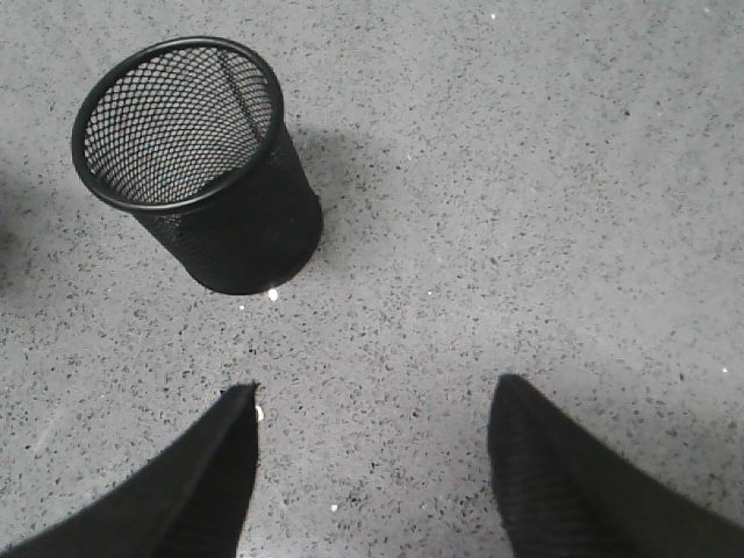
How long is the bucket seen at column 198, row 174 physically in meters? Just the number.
0.126

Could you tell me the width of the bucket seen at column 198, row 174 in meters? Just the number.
0.083

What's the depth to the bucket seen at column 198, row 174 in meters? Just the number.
0.322

